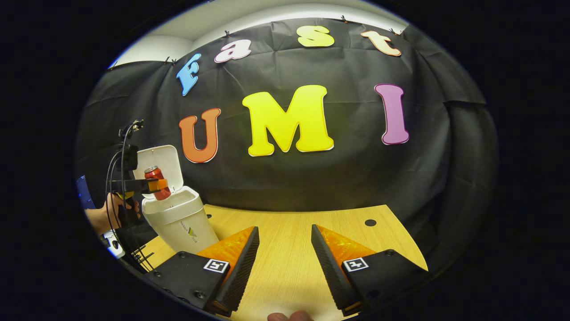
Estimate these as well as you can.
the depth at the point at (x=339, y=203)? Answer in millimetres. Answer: ~630 mm
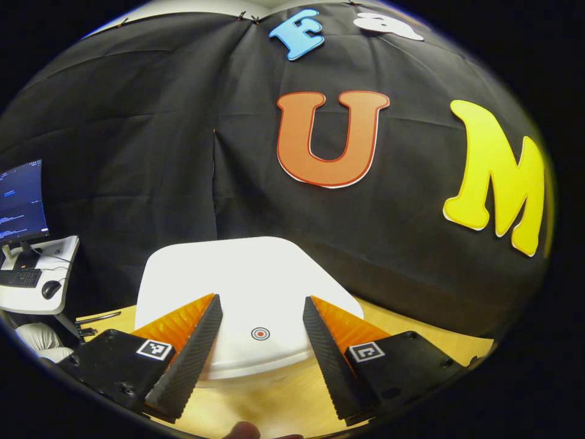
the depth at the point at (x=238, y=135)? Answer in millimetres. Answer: ~567 mm
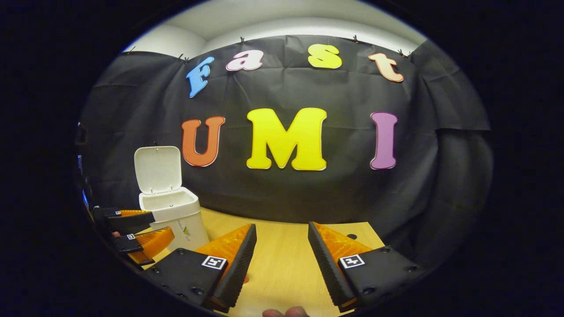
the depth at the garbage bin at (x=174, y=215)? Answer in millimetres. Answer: ~276 mm
